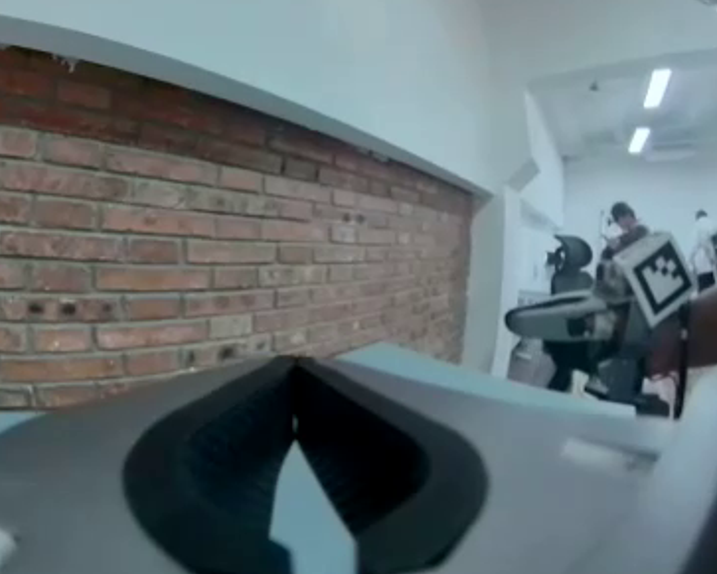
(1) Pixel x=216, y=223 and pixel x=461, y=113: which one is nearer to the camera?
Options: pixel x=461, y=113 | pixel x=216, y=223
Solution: pixel x=216, y=223
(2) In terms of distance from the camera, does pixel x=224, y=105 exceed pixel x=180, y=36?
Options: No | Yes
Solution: Yes
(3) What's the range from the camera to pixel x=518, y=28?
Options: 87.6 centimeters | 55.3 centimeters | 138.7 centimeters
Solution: 138.7 centimeters
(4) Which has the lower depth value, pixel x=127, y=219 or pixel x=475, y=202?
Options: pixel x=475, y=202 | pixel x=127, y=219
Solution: pixel x=127, y=219
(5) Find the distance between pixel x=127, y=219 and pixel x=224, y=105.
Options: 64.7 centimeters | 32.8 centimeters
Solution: 32.8 centimeters
